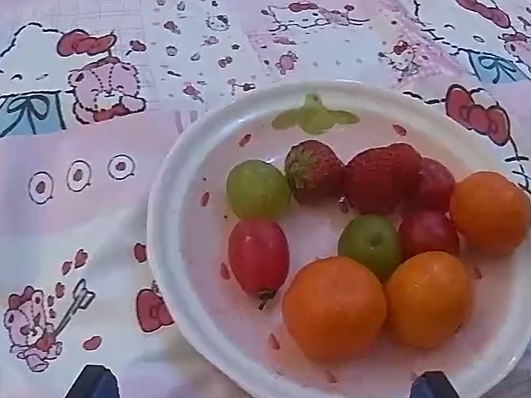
depth to the red tomato at (257, 242) ... 22.2cm
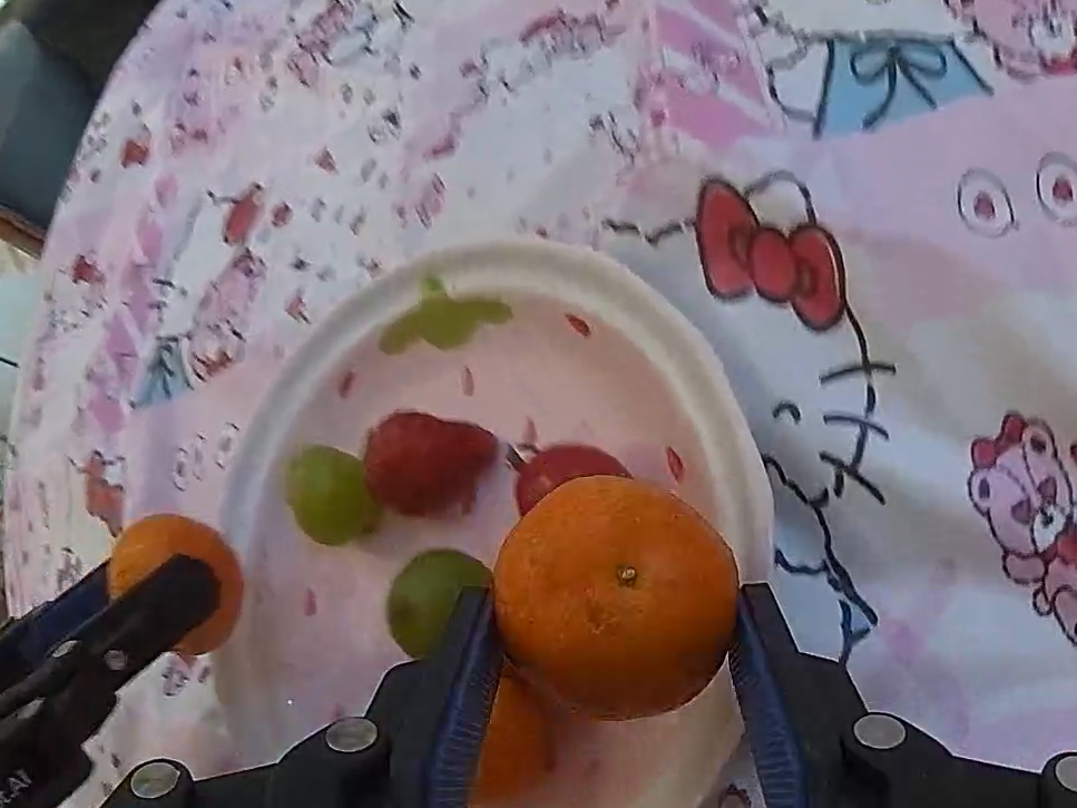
depth to the strawberry at (422, 466) ... 19.3cm
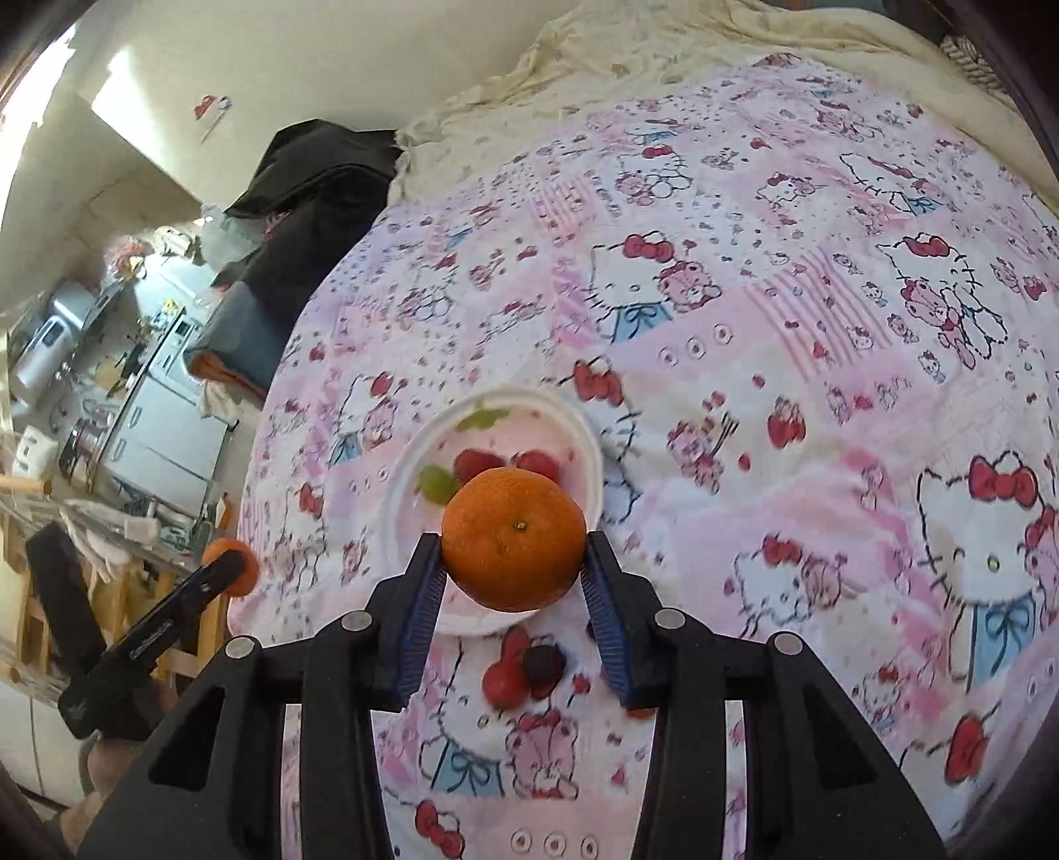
depth to the white plate ... 31.6cm
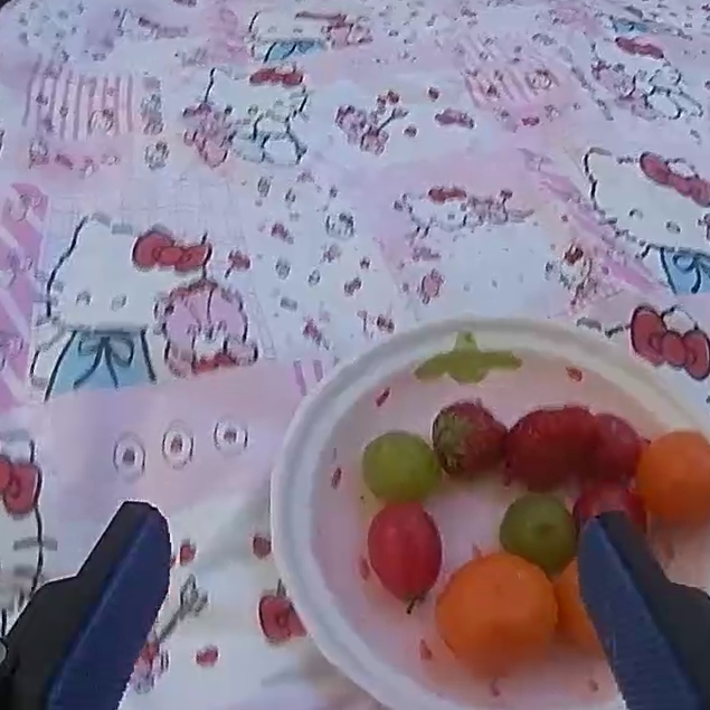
depth to the pink cartoon-cat sheet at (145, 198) ... 38.9cm
